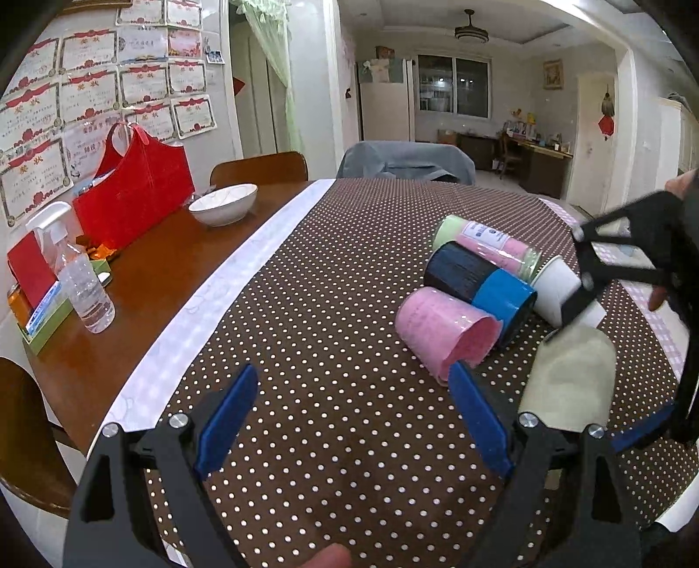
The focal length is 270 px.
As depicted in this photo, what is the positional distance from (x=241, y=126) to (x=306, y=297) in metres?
2.306

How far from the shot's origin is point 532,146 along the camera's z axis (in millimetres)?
2714

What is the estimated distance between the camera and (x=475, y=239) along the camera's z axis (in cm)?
28.5

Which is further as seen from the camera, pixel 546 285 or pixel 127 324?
pixel 127 324

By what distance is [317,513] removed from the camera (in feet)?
0.431

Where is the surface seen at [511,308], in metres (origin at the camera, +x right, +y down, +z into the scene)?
(0.136, 0.012, 0.200)

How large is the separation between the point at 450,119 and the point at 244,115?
3774 millimetres

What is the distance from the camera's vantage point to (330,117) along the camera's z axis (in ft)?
6.402

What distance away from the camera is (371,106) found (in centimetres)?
307.3

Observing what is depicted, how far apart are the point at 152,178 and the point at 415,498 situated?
92.1 cm

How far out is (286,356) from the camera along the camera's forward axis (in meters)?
0.244

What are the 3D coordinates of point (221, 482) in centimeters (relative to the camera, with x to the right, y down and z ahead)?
(-9.5, 13.9, 14.5)

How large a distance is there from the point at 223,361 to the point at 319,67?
7.974ft

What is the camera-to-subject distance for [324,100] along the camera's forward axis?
1.850 metres

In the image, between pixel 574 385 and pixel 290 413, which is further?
pixel 290 413

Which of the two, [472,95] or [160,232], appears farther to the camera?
[472,95]

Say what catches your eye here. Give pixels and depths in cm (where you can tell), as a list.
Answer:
- white cup [564, 297]
- wooden table [144, 280]: 38.2 cm
- spray bottle [83, 280]
- red bag [136, 201]: 55.4 cm
- pink cup [446, 332]: 18.9 cm
- white bowl [223, 210]: 49.7 cm

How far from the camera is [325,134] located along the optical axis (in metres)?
2.049
